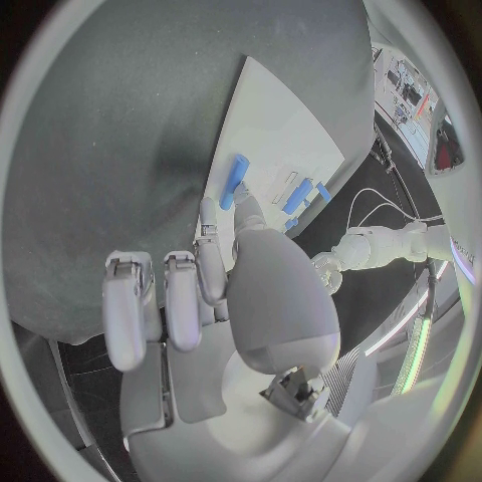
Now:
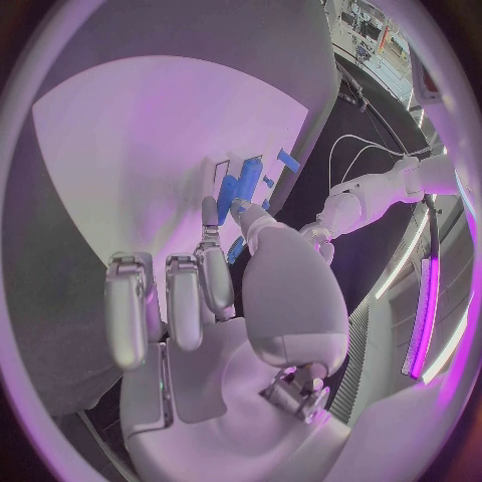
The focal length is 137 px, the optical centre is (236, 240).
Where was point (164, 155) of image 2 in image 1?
[273, 148]
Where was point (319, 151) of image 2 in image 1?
[344, 195]
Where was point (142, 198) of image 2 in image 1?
[251, 165]
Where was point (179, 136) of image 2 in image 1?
[283, 142]
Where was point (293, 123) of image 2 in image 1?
[333, 164]
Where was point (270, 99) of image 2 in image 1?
[326, 143]
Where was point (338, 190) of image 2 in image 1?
[354, 231]
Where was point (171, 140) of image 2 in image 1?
[279, 142]
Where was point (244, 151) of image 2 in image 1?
[302, 170]
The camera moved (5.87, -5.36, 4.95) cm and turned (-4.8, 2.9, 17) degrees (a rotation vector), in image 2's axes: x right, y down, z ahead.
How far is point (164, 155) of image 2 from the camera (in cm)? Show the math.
In image 1: (273, 148)
Lens distortion: too large to triangulate
Depth by eye ≈ 8.2 cm
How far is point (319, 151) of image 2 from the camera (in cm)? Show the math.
In image 1: (344, 195)
Lens distortion: too large to triangulate
Depth by eye ≈ 55.4 cm
